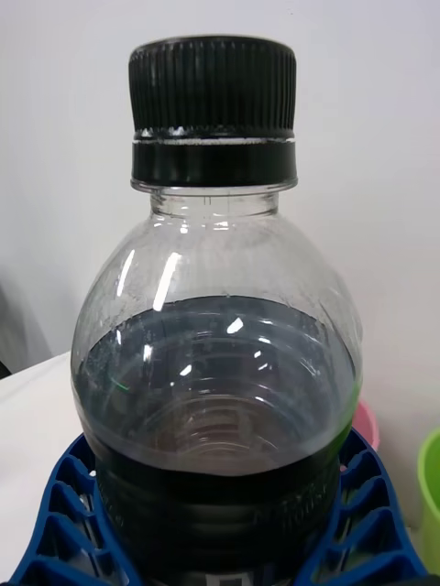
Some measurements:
Depth check: which is nearer the camera, pixel <66, 384> or pixel <331, 143>?
Pixel <331, 143>

What is the depth value of pixel <50, 110>? Answer in centimetres.
75.3 centimetres

How far away does pixel <79, 180> sit from the point where this was shot? Answer in centimetres.
77.5 centimetres

Please compute the straight-line distance between pixel <422, 264> and pixel <343, 277>. Answer in centimetres.
8.3 centimetres

Pixel <343, 277> or pixel <422, 264>, which one's closer?
Pixel <422, 264>

